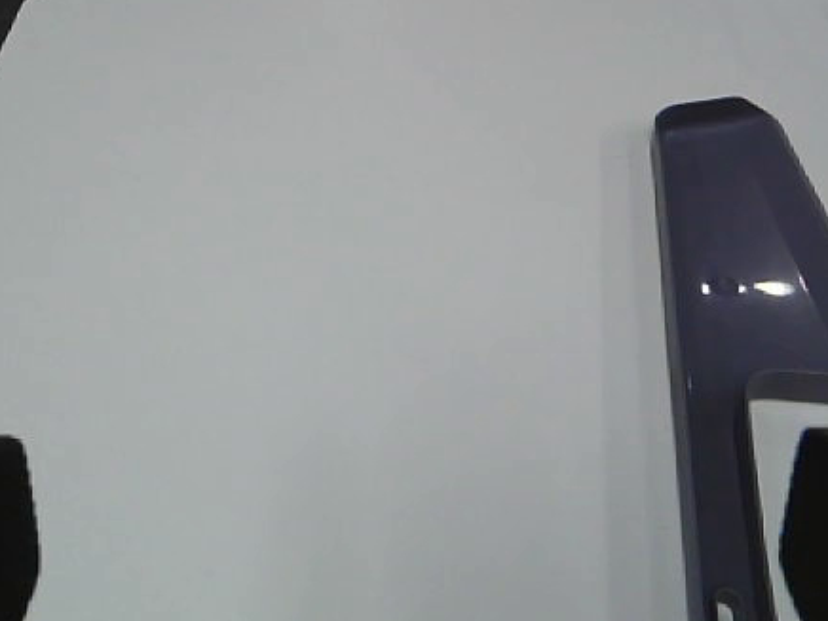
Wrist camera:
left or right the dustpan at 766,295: Right
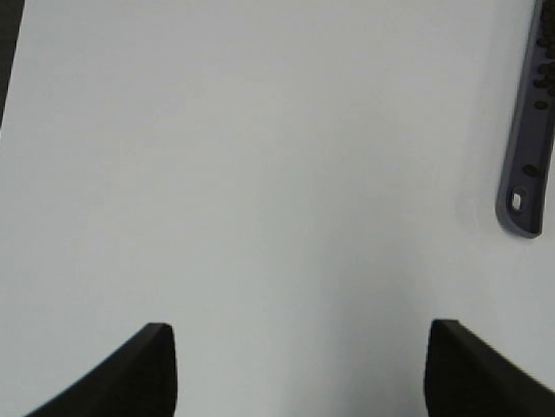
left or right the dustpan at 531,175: Right
